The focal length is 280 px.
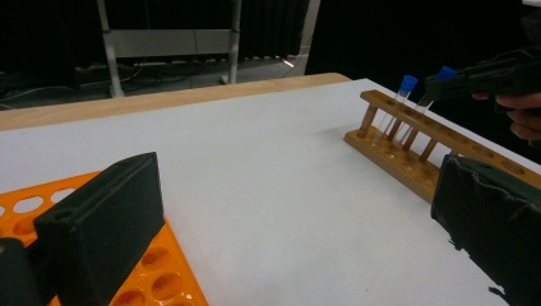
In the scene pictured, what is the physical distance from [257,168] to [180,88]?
169.8cm

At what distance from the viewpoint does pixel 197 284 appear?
182 millimetres

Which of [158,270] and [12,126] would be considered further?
[12,126]

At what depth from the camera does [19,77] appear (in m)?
1.68

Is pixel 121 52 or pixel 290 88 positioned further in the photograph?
pixel 121 52

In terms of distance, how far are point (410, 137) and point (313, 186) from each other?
7.11 inches

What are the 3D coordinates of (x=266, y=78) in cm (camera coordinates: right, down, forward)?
(-3.8, -61.1, 225.3)

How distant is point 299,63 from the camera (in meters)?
2.70

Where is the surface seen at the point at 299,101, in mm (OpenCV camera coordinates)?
(56, -102, 543)

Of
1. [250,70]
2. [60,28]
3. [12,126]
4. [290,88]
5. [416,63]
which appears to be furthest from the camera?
[250,70]

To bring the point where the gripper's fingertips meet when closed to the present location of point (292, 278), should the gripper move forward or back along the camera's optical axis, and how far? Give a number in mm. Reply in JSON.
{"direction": "forward", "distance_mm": 131}

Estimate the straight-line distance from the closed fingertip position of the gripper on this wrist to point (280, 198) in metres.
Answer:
0.21

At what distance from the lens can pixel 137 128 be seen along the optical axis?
0.39 meters

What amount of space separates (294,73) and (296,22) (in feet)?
1.70

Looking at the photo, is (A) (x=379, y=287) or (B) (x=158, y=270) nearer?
(B) (x=158, y=270)

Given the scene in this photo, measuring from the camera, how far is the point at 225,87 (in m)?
0.59

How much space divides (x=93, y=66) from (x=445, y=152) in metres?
2.21

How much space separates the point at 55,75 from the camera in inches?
57.20

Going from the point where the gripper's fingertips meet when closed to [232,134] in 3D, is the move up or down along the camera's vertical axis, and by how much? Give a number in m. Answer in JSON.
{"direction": "up", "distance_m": 0.036}

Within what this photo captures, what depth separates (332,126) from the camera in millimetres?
481

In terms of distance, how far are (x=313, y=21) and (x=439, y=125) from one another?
2.67 metres

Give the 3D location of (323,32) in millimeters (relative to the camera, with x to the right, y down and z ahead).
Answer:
(285, -655, 1494)

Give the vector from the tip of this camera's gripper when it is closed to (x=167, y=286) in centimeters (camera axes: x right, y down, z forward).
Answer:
(-7.7, 7.9, 6.6)

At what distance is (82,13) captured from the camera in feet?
5.64

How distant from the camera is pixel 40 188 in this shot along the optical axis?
0.730 feet

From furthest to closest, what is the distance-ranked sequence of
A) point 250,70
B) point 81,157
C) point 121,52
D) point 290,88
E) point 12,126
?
point 250,70 → point 121,52 → point 290,88 → point 12,126 → point 81,157

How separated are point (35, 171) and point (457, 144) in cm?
47.0
